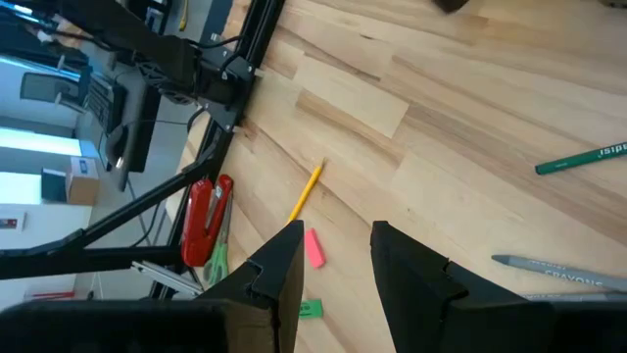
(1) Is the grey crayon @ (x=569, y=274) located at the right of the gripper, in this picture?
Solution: yes
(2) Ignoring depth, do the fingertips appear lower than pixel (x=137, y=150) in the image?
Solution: yes
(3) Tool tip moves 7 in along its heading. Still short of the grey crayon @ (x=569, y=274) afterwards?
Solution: no
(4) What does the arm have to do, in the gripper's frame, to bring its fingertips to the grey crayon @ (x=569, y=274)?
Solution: right by 6.9 in, down by 3.5 in, forward by 3.7 in
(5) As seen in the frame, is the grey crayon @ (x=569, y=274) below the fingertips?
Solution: yes
